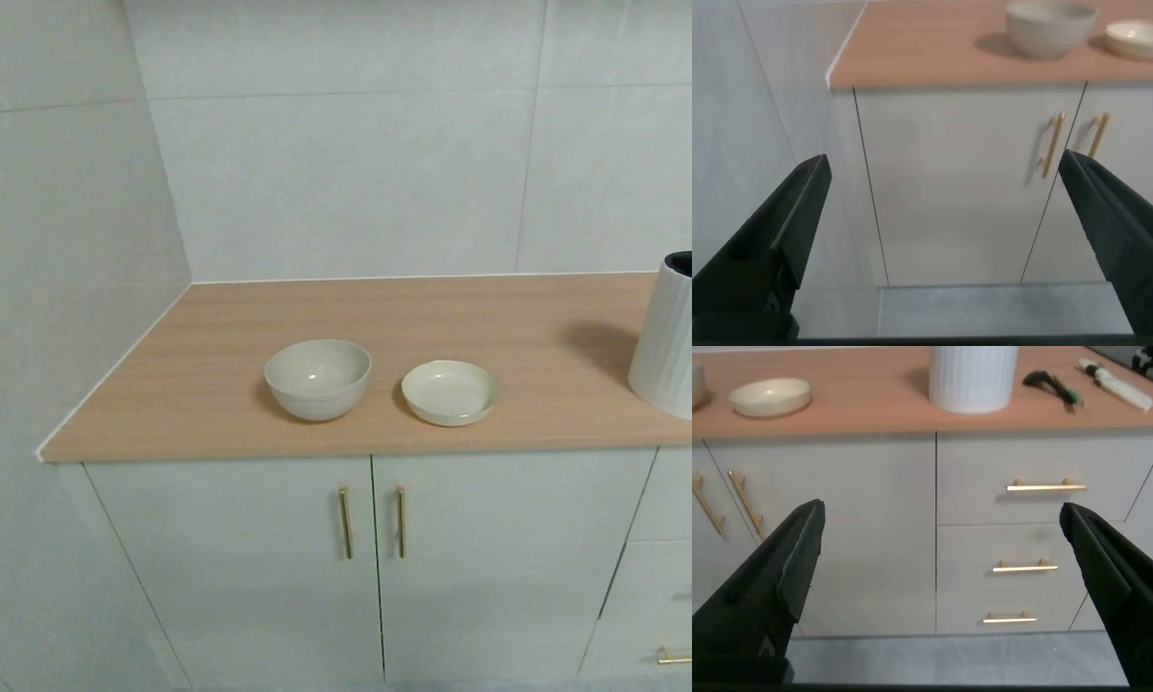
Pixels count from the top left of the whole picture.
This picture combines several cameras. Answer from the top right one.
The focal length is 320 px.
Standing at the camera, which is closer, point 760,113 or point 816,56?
point 760,113

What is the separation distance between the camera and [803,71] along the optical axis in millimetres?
392

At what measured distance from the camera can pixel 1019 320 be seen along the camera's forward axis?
3.168ft

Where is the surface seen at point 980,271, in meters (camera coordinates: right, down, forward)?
(0.168, 0.284, 0.899)

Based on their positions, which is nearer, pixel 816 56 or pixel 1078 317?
pixel 816 56

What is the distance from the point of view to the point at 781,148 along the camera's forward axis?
337mm

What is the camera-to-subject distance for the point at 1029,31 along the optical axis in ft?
1.62

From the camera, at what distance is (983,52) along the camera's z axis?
0.54 metres

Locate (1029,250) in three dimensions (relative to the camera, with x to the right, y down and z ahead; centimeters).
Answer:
(28.9, 20.8, 84.0)

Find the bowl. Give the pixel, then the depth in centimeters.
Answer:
(1050, 25), 46.7 centimeters

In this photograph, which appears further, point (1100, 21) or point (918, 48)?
point (1100, 21)

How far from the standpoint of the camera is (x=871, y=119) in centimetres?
55.0

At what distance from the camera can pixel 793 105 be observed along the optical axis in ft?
1.20

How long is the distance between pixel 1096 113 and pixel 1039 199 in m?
0.23

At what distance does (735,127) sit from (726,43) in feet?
0.21

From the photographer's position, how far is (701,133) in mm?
221

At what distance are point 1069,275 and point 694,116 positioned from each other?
999 mm

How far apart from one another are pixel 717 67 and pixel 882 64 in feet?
1.04
